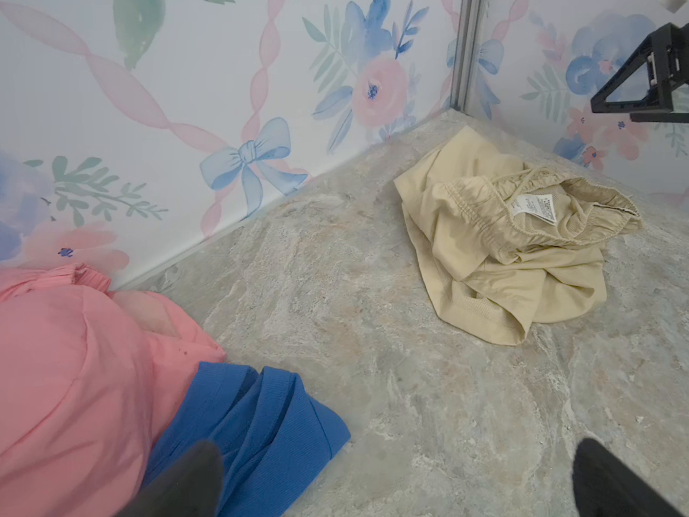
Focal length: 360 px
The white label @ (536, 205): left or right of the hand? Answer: right
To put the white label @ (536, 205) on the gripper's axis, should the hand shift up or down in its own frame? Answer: down
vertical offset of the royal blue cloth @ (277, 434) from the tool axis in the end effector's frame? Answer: 0.188 m down
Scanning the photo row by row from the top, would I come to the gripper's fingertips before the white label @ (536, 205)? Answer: no
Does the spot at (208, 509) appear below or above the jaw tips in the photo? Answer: below
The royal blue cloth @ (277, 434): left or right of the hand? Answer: left
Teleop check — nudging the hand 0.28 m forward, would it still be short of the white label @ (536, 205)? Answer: yes
